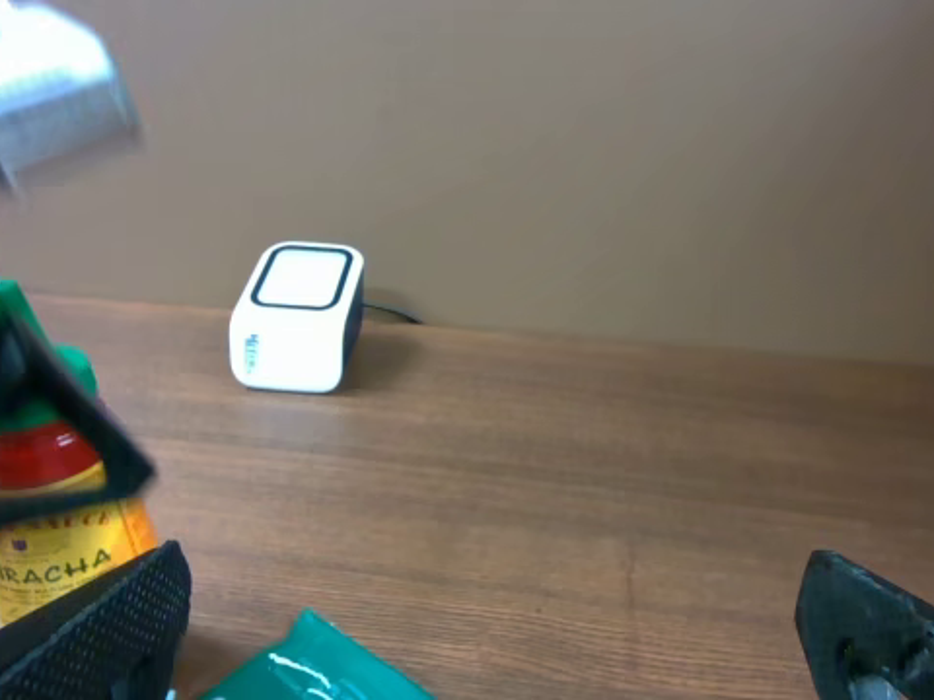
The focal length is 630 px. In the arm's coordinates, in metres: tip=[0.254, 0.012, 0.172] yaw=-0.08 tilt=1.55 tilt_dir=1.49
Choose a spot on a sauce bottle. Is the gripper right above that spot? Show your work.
Sauce bottle: pixel (47, 555)
Where the gripper would land: below the picture
Offset right in the picture ≈ -0.149 m
Offset up in the picture ≈ 0.093 m
Picture right, in the arm's axes = (cos(yaw), sin(yaw)) = (cos(-0.08), sin(-0.08)) = (0.997, -0.080)
Picture up, in the arm's axes = (-sin(yaw), cos(yaw)) = (0.080, 0.997)
Move = offset right × picture right + offset up × picture up = -0.149 × (0.997, -0.080) + 0.093 × (0.080, 0.997) = (-0.141, 0.105) m
Goal = tip + move = (0.254, 0.012) + (-0.141, 0.105) = (0.113, 0.117) m
Distance to move = √((-0.141)² + 0.105²) = 0.176 m
Lined up (within 0.02 m)? 0.176 ≥ 0.02, so no
